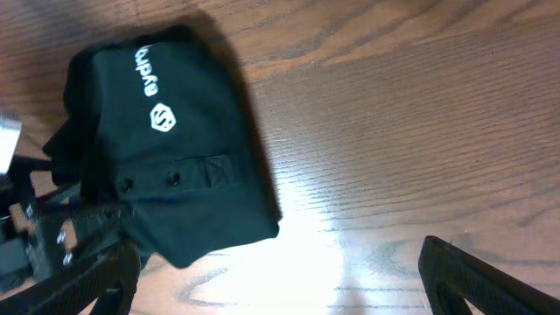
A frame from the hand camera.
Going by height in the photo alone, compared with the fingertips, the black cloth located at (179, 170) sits higher.
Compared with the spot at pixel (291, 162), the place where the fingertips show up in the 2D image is lower.
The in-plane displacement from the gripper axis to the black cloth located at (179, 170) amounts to 8.6cm left and 4.2cm down.
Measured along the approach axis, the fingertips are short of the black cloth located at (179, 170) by 14.7cm.
